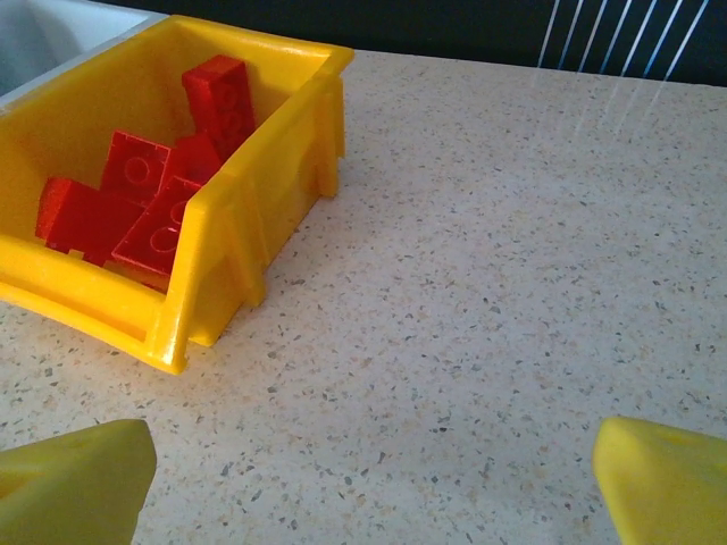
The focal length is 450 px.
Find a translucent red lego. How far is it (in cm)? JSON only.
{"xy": [218, 90], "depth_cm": 24.6}
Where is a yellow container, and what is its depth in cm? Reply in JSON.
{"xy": [241, 218], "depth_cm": 17.4}
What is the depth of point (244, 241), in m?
0.18
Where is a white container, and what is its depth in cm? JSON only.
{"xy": [49, 36], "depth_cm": 29.8}
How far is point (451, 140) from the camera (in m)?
0.32
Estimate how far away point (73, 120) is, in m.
0.21
